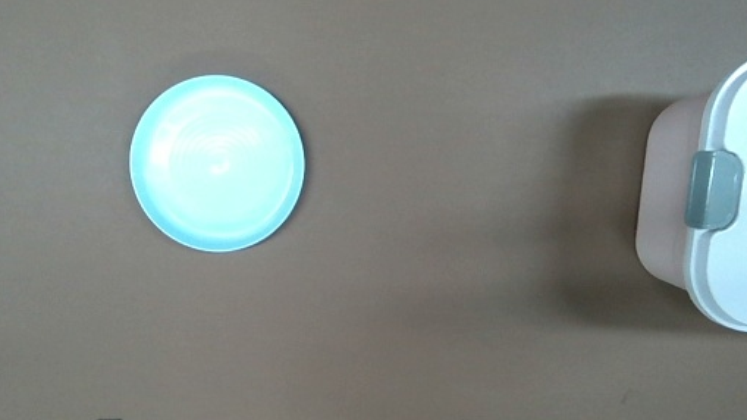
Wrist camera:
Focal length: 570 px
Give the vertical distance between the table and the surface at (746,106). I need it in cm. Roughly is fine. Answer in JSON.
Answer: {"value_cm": 16}
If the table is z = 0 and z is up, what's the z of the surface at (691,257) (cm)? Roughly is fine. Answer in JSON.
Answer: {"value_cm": 15}
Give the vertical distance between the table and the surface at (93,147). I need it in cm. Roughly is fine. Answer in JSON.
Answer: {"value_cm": 0}
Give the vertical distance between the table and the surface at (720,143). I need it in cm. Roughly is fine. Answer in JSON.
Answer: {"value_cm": 15}
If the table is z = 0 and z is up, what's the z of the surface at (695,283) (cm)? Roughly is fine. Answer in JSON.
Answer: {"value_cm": 15}
